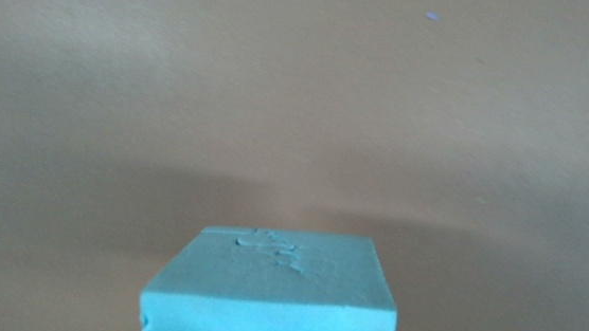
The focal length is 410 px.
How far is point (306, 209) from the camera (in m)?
0.265
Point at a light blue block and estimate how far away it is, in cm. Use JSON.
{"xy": [262, 312], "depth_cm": 9.7}
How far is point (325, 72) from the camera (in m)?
0.248
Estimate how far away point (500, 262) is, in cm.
26.8
